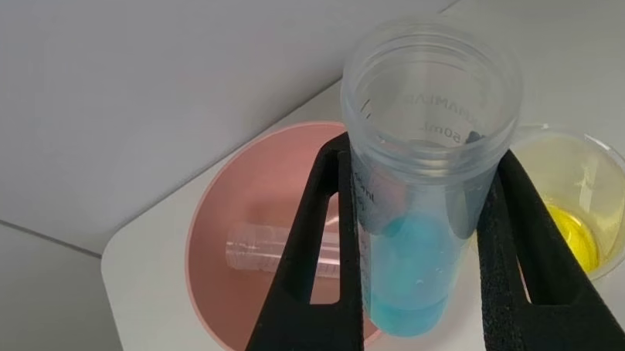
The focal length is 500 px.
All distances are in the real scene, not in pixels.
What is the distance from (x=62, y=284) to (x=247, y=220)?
0.214m

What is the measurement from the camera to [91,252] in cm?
45.1

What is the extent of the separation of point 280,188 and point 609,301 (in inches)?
8.94

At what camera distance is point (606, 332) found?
6.8 centimetres

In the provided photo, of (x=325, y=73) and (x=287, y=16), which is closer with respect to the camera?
(x=287, y=16)

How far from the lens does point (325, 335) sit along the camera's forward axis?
75 millimetres

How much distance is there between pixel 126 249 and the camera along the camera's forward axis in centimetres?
43.4

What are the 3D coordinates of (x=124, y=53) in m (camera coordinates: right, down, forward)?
(-0.113, -0.074, 0.315)

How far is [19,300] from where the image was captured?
453mm

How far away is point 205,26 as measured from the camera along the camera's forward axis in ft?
1.071

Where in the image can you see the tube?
[412, 264]

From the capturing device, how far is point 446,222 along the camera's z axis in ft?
0.356

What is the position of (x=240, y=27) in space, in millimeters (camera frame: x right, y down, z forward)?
(-47, -99, 338)

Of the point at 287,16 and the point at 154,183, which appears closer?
the point at 287,16

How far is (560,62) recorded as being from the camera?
0.361 meters

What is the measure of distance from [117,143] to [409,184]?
1.021ft

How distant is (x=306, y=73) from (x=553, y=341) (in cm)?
35.2

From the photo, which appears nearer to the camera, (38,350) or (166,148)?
(166,148)
